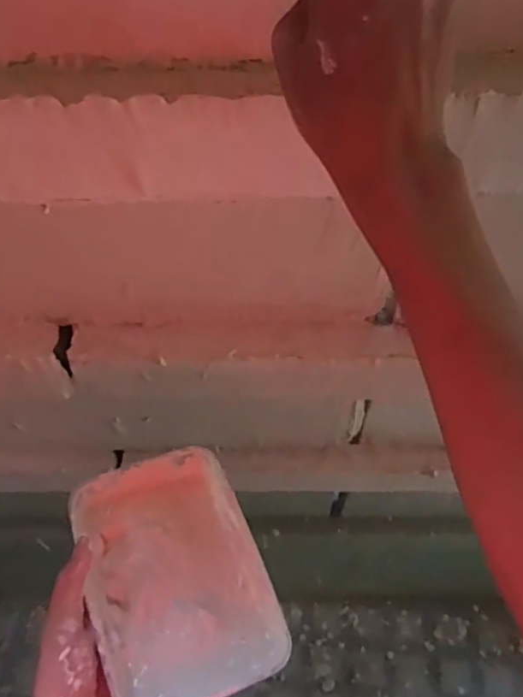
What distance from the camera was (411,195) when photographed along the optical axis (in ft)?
0.856

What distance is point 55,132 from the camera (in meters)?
0.379

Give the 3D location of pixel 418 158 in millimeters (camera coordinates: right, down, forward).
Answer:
(67, -81, 258)

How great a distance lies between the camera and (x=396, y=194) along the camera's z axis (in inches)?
10.29

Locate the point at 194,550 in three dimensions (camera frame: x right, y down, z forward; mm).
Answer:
(-49, 148, 437)

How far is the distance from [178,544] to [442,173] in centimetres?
31.6

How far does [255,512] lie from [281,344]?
0.488 metres

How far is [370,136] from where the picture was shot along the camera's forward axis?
9.96 inches

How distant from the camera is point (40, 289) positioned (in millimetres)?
614

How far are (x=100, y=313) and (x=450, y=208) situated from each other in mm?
437

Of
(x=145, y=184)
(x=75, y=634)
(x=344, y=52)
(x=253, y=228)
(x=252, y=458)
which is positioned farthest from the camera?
(x=252, y=458)

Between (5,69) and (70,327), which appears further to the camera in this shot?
(70,327)

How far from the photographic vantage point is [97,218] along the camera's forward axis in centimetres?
59.3

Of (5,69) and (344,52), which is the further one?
(5,69)

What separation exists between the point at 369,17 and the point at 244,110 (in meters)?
0.145

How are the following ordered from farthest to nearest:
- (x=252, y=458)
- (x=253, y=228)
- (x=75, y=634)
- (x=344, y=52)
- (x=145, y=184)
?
(x=252, y=458) > (x=253, y=228) > (x=145, y=184) > (x=75, y=634) > (x=344, y=52)

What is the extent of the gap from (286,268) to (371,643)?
118.7 cm

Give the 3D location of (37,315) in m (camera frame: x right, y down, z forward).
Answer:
(-0.237, -0.035, 0.622)

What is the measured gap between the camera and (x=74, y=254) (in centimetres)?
60.4

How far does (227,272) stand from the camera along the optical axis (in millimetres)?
602

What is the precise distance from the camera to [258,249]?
592 mm

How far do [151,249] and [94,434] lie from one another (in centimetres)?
31.1
